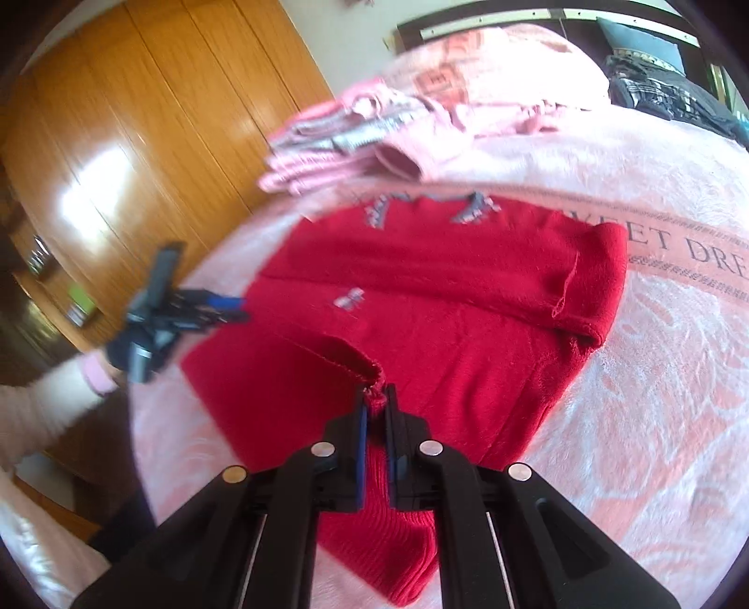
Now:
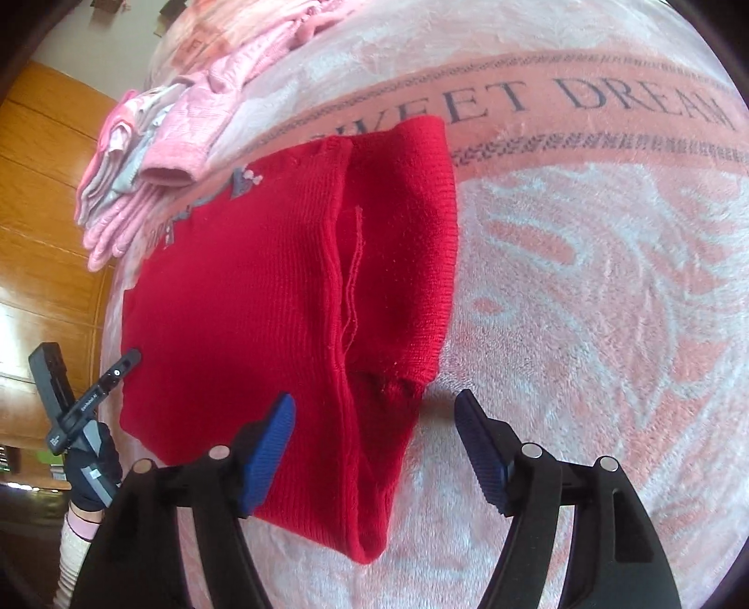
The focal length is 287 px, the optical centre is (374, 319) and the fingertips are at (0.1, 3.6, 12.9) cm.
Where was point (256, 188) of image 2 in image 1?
[494, 212]
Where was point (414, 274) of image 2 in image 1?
[602, 296]
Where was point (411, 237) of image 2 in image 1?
[603, 279]
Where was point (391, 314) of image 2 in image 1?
[586, 306]
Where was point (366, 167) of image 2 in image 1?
[581, 236]
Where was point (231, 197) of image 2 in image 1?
[467, 208]
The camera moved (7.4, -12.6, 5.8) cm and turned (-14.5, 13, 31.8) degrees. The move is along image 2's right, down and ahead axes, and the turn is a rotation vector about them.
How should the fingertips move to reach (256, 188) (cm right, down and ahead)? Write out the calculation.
Same point in image 1: (494, 212)
Lens distortion: too large to triangulate
Depth by eye ≈ 21.7 cm
Right of the camera ≈ -10.4 cm
Down from the camera ≈ -11.4 cm
From the fingertips = (right, down, depth) − fingertips = (-10.4, -11.4, 21.7) − (0.1, 3.6, 12.9) = (-10.5, -15.0, 8.8) cm
Is that point where the fingertips would close? no
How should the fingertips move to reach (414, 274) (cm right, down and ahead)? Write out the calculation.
Same point in image 1: (602, 296)
Lens distortion: too large to triangulate
Depth by eye ≈ 12.8 cm
Right of the camera = (x − centre x) × depth ÷ focal length = (414 − 374) × 12.8 ÷ 287 = 1.8 cm
Down from the camera = (y − centre y) × depth ÷ focal length = (274 − 319) × 12.8 ÷ 287 = -2.0 cm
From the fingertips = (right, down, depth) − fingertips = (1.8, -2.0, 12.8) − (0.1, 3.6, 12.9) = (1.7, -5.6, -0.1) cm
Is that point where the fingertips would close? no
